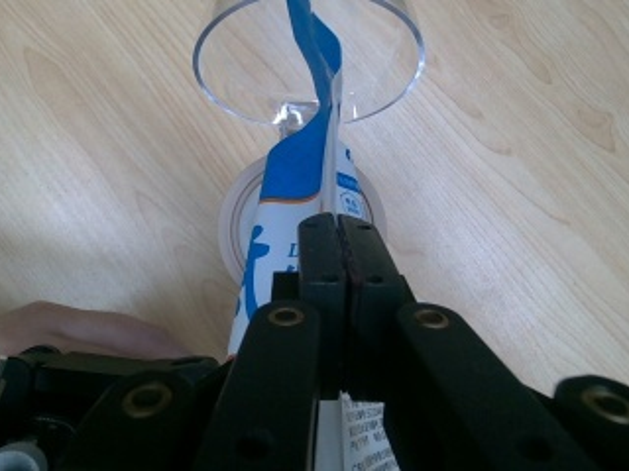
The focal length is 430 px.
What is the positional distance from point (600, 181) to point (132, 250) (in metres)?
0.331

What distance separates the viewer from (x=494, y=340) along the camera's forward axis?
0.978ft

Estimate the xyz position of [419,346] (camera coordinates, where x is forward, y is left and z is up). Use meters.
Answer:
(0.067, -0.016, -0.017)

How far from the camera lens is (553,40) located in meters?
0.315

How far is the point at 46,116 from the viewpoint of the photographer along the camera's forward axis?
283 mm

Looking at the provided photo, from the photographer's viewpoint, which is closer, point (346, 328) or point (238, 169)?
point (346, 328)

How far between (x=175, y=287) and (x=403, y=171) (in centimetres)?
17.5

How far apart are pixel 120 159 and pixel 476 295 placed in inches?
10.27

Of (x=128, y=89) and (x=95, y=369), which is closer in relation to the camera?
(x=95, y=369)

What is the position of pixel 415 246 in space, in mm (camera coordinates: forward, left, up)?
(298, -69, -7)

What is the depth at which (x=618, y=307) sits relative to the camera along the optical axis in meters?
0.307

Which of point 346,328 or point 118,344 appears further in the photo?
point 118,344

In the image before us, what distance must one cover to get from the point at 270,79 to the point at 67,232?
6.81 inches

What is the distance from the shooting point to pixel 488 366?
0.063 m

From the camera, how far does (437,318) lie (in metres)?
0.075

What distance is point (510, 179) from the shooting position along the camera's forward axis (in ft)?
1.004

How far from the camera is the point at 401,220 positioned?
0.978ft

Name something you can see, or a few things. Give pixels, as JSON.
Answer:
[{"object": "clear cup", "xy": [225, 87]}]
